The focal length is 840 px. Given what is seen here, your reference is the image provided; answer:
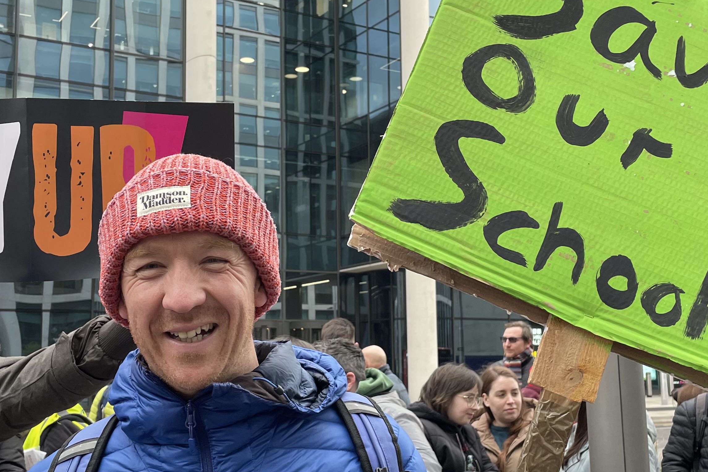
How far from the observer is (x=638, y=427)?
118 inches

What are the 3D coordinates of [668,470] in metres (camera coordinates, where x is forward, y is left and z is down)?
(4.90, -1.84, 1.37)

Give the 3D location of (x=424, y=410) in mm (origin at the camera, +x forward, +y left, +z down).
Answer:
(5395, -451, 1122)

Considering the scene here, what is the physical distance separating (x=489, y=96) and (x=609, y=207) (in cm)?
27

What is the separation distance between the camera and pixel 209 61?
64.1 feet

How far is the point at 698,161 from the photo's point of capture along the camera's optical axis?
4.62 feet

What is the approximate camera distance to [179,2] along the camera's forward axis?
20.3m

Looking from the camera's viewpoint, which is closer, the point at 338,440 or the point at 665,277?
the point at 665,277

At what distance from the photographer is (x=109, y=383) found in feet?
8.99

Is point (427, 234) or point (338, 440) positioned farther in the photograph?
point (338, 440)

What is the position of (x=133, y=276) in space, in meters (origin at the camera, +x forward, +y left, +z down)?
(1.64, 0.43, 0.08)

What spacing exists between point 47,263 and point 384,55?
20.4 meters

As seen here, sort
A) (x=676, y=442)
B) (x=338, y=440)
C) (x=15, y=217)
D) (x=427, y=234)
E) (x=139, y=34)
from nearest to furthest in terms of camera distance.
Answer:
(x=427, y=234) < (x=338, y=440) < (x=15, y=217) < (x=676, y=442) < (x=139, y=34)

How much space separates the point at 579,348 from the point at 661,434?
20.9 m

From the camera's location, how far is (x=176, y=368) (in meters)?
1.55

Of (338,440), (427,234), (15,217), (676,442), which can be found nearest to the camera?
(427,234)

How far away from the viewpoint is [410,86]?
138cm

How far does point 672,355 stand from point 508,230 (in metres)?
0.32

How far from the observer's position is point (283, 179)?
22413mm

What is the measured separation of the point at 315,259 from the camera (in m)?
22.5

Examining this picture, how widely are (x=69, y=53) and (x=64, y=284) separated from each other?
5142mm

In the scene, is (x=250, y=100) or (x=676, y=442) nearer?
(x=676, y=442)

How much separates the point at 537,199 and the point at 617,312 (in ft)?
0.72
